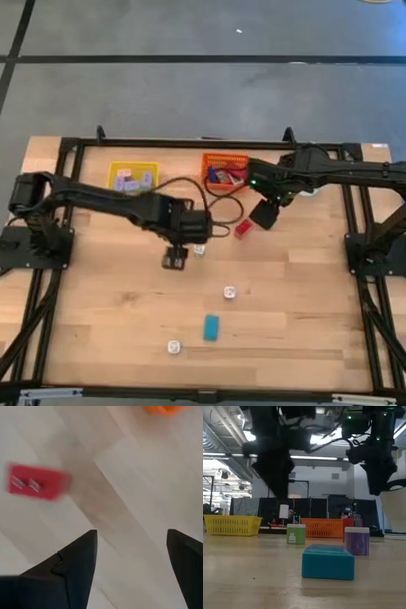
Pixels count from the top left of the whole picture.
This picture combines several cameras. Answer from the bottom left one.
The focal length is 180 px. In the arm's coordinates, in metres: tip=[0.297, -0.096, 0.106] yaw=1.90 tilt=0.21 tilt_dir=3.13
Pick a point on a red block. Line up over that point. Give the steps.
Red block: at (38, 483)
Where the gripper would land: (119, 505)
Offset right in the picture ~ -0.076 m
Offset up in the picture ~ 0.030 m
Picture right, in the arm's axes = (cos(yaw), sin(yaw)) = (cos(1.90), sin(1.90)) = (-0.323, 0.946)
Picture up, in the arm's axes = (-sin(yaw), cos(yaw)) = (-0.946, -0.323)
Move = offset right * picture right + offset up * picture up = -0.076 * (-0.323, 0.946) + 0.030 * (-0.946, -0.323) = (-0.004, -0.082) m
New position = tip + move = (0.297, -0.096) + (-0.004, -0.082) = (0.293, -0.178) m
Distance to move = sqrt((-0.004)**2 + (-0.082)**2) = 0.082 m
Lined up to begin with (within 0.02 m)? 0.082 >= 0.02, so no
